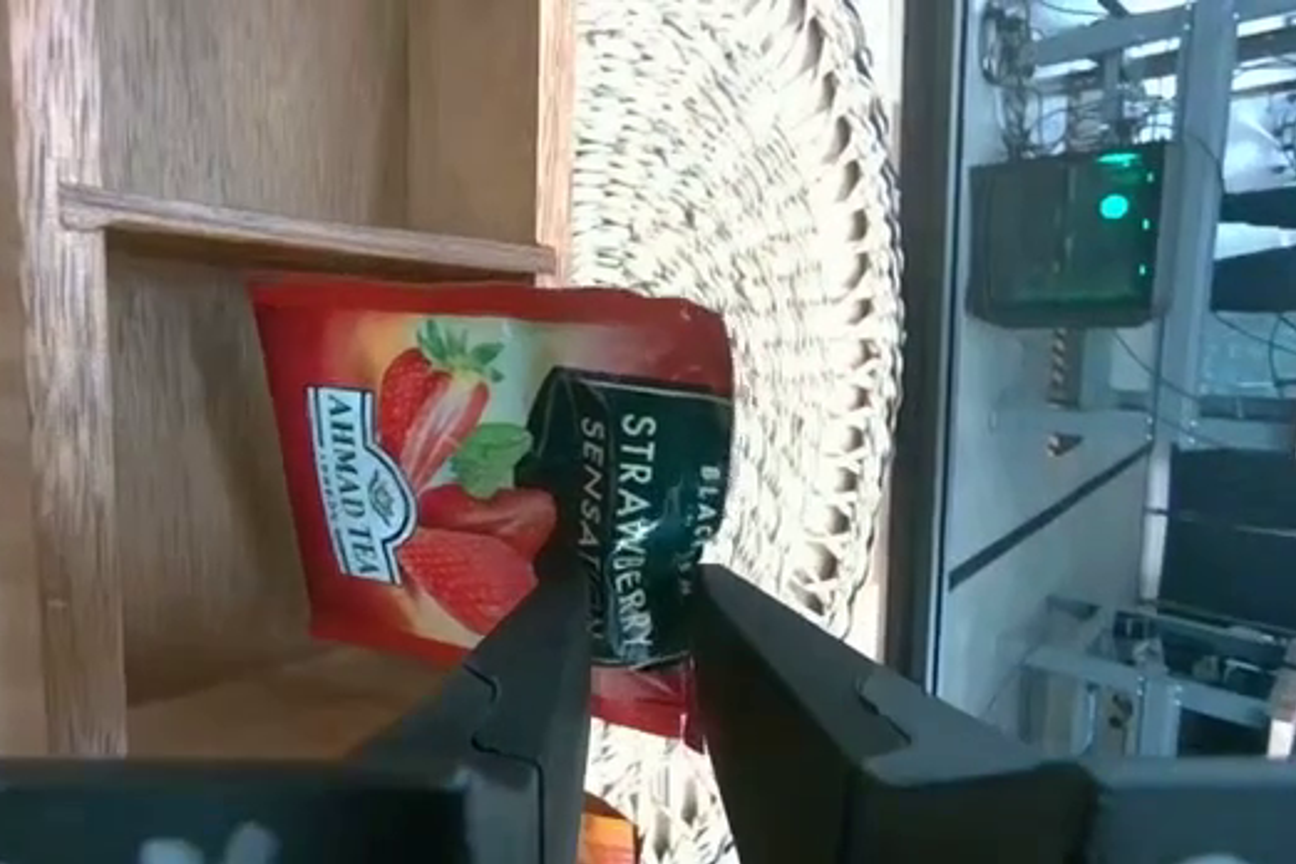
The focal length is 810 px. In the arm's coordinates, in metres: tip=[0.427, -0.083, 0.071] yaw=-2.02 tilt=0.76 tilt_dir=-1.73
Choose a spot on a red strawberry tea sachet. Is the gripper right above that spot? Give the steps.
Red strawberry tea sachet: pixel (475, 472)
Where the gripper would land: (641, 588)
Offset right in the image ≈ -0.014 m
Offset up in the image ≈ 0.015 m
Image right, in the arm's axes = (cos(yaw), sin(yaw)) = (cos(-2.02), sin(-2.02)) = (-0.434, -0.901)
Image up, in the arm's axes = (-sin(yaw), cos(yaw)) = (0.901, -0.434)
Move = offset right * image right + offset up * image up = -0.014 * (-0.434, -0.901) + 0.015 * (0.901, -0.434) = (0.020, 0.006) m
New position = tip + move = (0.427, -0.083) + (0.020, 0.006) = (0.447, -0.077) m
Length of the move = sqrt(0.020^2 + 0.006^2) = 0.021 m
Lined up (within 0.02 m)? 0.021 >= 0.02, so no
